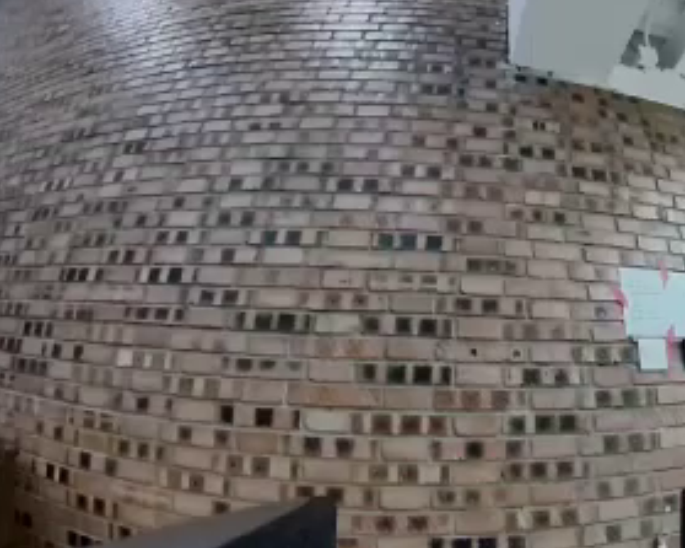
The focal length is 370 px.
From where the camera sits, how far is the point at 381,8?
4.983 feet

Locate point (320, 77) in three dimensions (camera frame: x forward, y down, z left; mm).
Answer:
(1384, -721, 118)

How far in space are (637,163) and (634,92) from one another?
40.3 centimetres

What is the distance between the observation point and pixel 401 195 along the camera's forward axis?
1104mm

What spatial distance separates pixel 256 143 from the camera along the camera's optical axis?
4.291ft

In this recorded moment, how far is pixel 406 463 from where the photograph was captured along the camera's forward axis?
82.6 centimetres

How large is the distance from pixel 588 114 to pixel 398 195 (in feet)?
2.517

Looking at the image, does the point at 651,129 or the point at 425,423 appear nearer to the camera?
the point at 425,423

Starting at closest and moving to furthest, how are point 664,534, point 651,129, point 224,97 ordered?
point 664,534
point 651,129
point 224,97

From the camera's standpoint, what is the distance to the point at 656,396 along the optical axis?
2.303 ft

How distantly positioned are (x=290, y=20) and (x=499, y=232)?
1.352 meters

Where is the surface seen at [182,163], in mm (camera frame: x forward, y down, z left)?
(1355, -375, 563)

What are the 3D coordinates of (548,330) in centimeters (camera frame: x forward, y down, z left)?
(85.1, 14.6, -52.3)

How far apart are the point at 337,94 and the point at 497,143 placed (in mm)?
593

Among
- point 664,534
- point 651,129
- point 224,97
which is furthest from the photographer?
point 224,97

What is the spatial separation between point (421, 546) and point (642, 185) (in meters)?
1.278

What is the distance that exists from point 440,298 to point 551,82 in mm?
970

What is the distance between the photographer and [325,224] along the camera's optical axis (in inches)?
44.20

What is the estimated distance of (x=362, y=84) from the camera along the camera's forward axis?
1326 millimetres

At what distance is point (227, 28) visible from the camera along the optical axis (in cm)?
166.5

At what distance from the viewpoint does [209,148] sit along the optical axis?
4.431 feet
